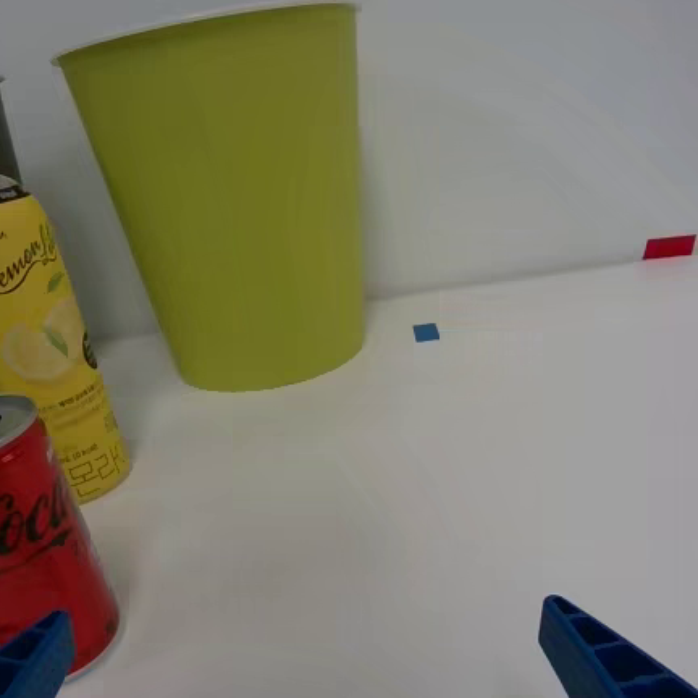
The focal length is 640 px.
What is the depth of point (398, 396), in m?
0.418
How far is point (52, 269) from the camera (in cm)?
31.6
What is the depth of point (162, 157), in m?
0.380
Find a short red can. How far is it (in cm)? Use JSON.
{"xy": [18, 537], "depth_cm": 21.3}
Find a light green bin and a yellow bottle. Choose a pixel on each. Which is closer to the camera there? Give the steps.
Light green bin: pixel (230, 194), depth ≈ 39.0 cm
Yellow bottle: pixel (21, 328), depth ≈ 31.0 cm
Compare the depths: 31.0 < 39.0
Answer: yellow bottle
